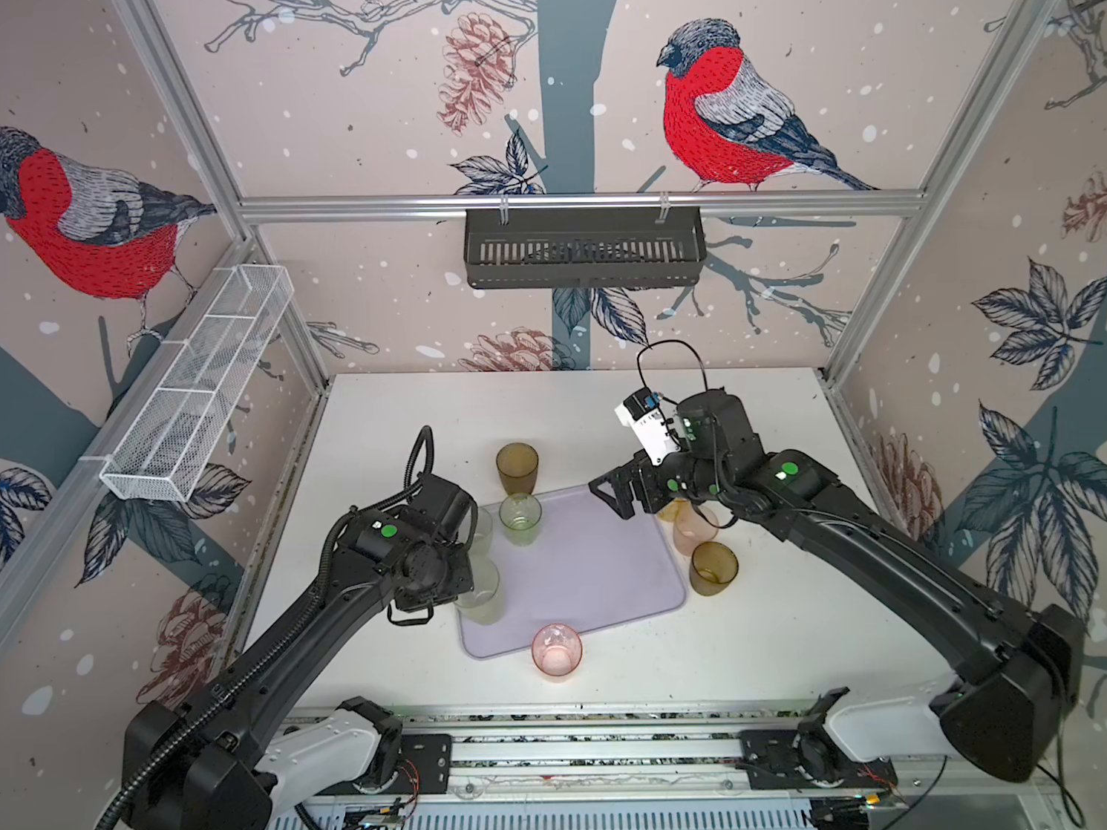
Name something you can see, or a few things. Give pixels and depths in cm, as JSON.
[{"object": "white wire mesh shelf", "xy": [165, 449], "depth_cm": 71.5}, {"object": "brown textured short glass", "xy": [713, 566], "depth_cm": 89.9}, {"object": "pink clear glass", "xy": [557, 652], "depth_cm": 83.8}, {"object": "green circuit board", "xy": [390, 821], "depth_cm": 70.6}]
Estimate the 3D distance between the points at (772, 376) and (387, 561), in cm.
98.9
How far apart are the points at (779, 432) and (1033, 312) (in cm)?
46.8
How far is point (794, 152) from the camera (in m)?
0.906
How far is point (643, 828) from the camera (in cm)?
70.2
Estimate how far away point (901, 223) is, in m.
0.979
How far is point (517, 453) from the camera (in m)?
0.985
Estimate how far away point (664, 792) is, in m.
0.725
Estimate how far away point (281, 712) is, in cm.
43.6
